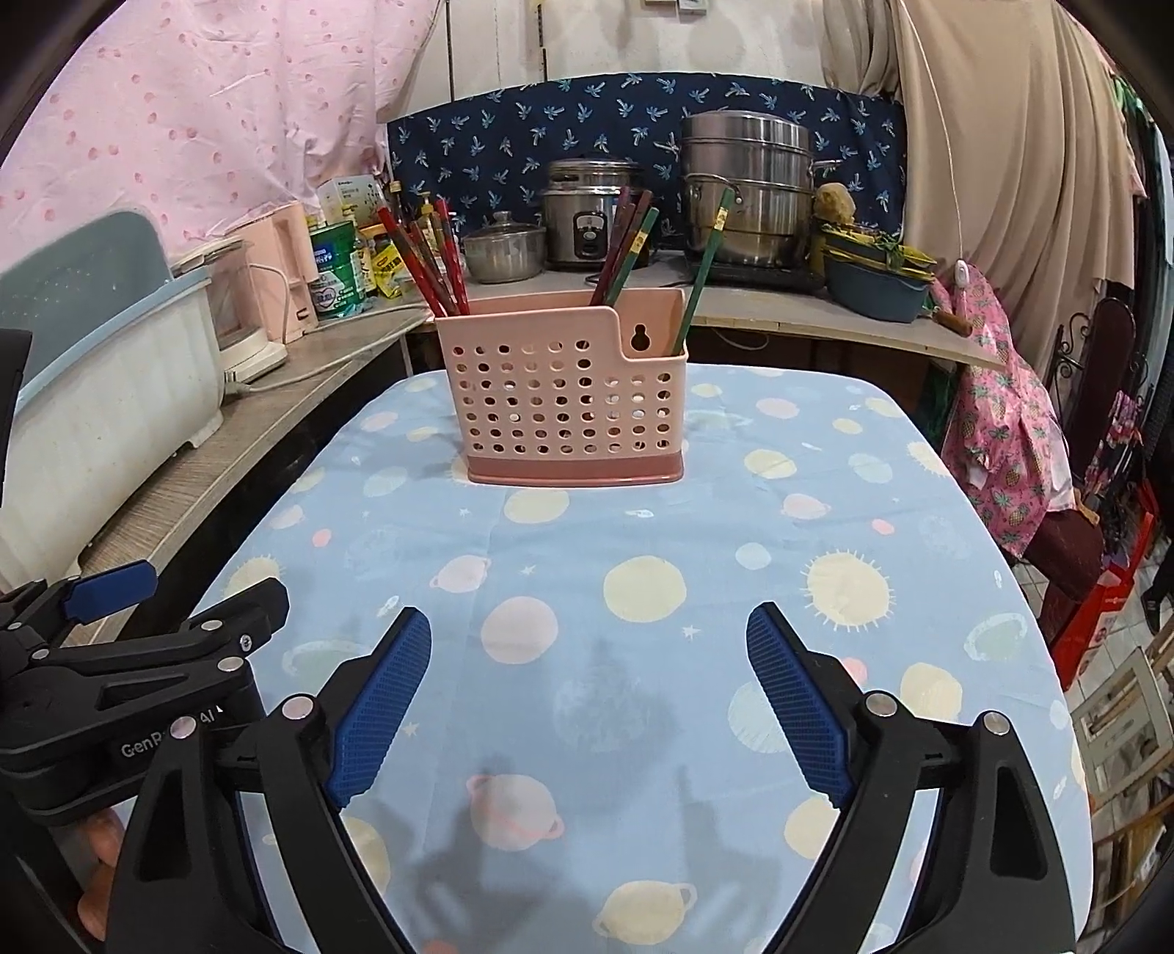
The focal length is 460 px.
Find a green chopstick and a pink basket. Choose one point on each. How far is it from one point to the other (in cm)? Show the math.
Green chopstick: at (727, 197), depth ≈ 29.2 cm
Pink basket: at (564, 395), depth ≈ 33.2 cm
Gap across the image ≈ 20.6 cm
Depth gap = 33.2 − 29.2 = 4.0 cm
Straight-line distance = √(gap across the image² + depth gap²) = √(20.6² + 4.0²) = 21.0 cm
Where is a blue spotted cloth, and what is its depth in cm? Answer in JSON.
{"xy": [483, 150], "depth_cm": 97.7}
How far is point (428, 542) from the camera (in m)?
0.334
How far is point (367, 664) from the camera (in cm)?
7.5
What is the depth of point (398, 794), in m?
0.183
